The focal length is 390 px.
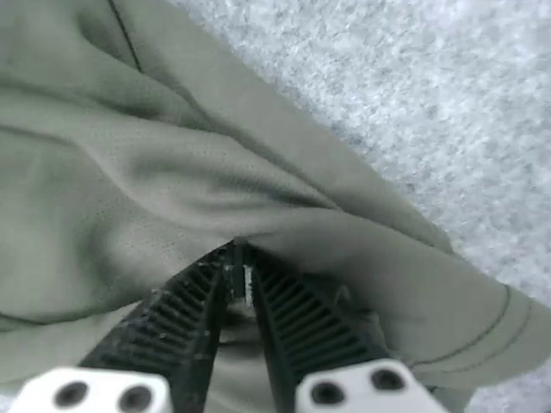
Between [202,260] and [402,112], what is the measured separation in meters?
0.08

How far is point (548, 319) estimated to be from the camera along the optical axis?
4.18 inches

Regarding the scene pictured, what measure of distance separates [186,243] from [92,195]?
3.4cm

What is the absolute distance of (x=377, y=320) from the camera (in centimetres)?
13.0

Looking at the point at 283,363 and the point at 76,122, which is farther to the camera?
the point at 76,122

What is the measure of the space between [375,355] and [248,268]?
50 millimetres

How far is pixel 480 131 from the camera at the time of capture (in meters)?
0.13

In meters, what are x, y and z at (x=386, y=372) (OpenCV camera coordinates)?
(0.023, 0.034, 0.078)

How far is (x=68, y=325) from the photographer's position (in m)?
0.14

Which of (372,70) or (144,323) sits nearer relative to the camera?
(144,323)

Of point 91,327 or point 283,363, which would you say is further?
point 91,327

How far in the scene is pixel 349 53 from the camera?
0.385ft

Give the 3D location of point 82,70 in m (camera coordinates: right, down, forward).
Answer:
(-0.052, -0.037, 0.109)

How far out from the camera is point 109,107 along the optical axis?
114mm

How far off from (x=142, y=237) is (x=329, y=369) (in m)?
0.08

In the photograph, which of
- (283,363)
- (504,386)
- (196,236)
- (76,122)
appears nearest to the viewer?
(283,363)

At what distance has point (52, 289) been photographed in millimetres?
141

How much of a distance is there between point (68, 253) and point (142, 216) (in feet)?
0.10

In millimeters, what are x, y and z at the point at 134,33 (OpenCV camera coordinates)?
(-38, -47, 109)

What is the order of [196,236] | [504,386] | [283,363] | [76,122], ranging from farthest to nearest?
[504,386], [196,236], [76,122], [283,363]

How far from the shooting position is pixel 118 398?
0.07 meters

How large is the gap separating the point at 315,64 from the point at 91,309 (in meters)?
0.12

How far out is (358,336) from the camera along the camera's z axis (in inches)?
3.48
